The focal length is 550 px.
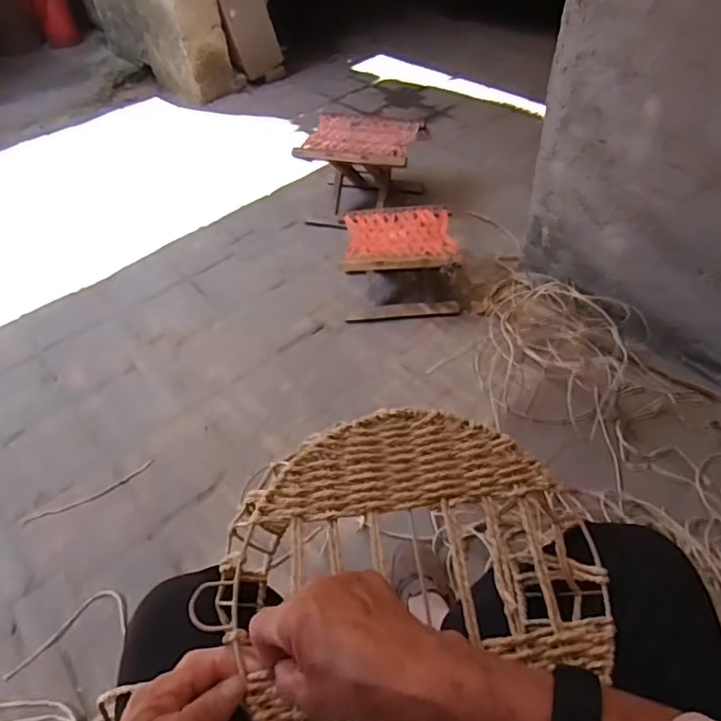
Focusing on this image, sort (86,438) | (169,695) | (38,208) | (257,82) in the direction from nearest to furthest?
(169,695) → (86,438) → (38,208) → (257,82)

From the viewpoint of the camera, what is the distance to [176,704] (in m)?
0.338

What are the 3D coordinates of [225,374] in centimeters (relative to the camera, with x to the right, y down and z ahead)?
(-31.7, 3.2, 129.5)

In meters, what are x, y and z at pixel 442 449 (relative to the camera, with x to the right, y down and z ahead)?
(0.069, 0.075, 0.460)

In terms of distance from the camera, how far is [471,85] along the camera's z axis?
2.471m

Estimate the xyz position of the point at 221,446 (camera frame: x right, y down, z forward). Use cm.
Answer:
(-28.8, 17.7, 114.5)

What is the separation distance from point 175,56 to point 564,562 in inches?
101.48

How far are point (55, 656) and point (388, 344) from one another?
35.31 inches

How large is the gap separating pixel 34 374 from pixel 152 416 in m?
0.359

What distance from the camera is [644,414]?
113.1cm

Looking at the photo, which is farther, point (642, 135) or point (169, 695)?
point (642, 135)

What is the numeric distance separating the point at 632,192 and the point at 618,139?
4.37 inches

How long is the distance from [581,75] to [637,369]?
0.643 m

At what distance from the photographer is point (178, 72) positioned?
7.891 ft

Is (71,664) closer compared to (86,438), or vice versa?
(71,664)

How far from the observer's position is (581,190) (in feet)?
3.897

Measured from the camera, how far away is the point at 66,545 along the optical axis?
39.45 inches

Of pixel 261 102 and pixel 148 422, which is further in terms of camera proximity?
pixel 261 102

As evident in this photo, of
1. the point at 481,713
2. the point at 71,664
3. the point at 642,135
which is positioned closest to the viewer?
the point at 481,713

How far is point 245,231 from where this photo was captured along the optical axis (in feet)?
5.607

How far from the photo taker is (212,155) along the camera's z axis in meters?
2.162

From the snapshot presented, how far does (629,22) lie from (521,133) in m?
1.158

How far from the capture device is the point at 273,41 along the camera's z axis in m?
2.560
